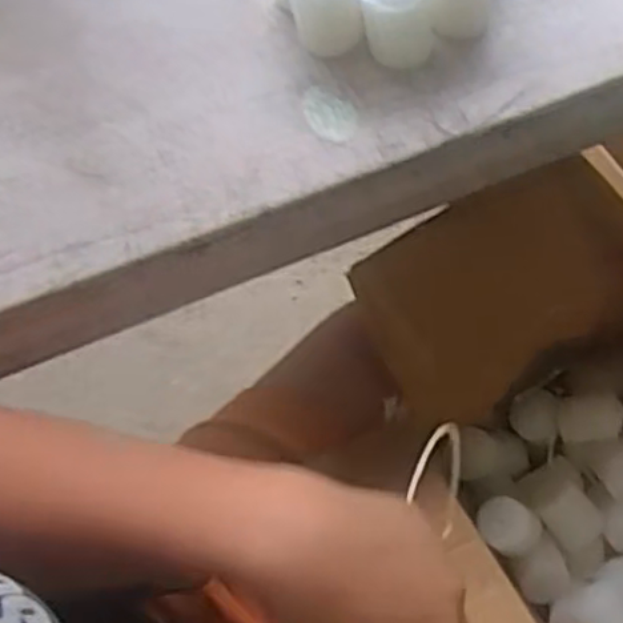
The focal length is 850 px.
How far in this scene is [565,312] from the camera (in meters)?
0.555

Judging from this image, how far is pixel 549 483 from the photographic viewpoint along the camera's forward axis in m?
0.592

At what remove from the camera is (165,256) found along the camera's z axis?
44.1cm

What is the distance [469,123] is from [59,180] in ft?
0.694

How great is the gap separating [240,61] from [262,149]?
0.219 feet

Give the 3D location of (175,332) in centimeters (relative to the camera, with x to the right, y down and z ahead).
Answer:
(-19.1, 3.2, 130.5)

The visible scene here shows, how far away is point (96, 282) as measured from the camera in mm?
437

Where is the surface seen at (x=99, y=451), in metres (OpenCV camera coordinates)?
(-0.087, 0.060, 0.383)

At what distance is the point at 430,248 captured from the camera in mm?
554

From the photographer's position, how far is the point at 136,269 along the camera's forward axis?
0.440 meters

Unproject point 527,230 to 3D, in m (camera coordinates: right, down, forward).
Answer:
(0.142, -0.053, 0.545)

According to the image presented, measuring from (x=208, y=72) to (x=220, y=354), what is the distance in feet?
2.720

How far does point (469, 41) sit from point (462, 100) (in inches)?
1.66

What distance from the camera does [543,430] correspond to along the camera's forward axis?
609 mm

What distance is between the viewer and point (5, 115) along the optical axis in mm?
490

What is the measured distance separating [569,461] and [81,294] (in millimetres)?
366

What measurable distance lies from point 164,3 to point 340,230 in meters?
0.181

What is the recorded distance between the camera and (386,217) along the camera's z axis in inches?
18.58
